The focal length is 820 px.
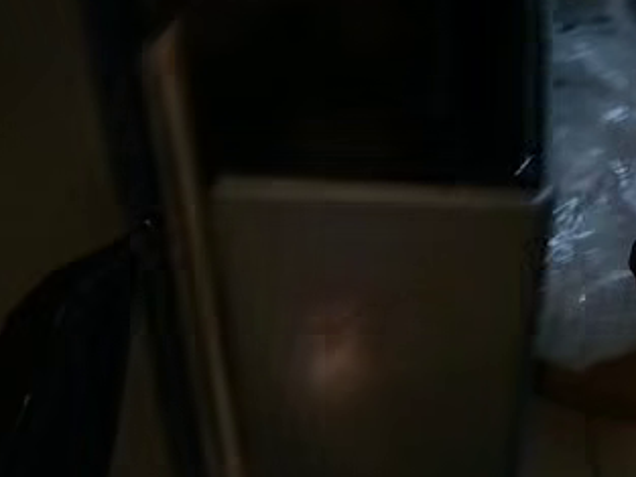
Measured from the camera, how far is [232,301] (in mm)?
109

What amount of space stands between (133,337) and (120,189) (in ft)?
0.066

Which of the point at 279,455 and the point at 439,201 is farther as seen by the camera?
the point at 279,455

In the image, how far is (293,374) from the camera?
11.4cm

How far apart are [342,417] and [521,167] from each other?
4.5 centimetres

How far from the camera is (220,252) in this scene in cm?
10.5

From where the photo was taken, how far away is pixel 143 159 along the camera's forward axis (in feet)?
0.339

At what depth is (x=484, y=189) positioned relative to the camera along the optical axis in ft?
0.314

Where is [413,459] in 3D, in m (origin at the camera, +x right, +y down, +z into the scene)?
(0.014, 0.032, 0.120)

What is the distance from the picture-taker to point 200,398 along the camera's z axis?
119 millimetres

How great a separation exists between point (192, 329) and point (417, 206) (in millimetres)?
36

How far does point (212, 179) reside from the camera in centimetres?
10.0

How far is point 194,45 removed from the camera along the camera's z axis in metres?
0.094

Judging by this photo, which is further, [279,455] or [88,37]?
[279,455]

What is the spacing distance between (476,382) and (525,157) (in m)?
0.033

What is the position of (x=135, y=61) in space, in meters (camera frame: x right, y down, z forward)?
(-0.022, -0.021, 0.097)

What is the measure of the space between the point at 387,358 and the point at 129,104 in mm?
47

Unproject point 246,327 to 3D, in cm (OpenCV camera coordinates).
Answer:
(-0.9, 1.2, 11.1)

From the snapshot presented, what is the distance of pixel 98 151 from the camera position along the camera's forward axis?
104 mm
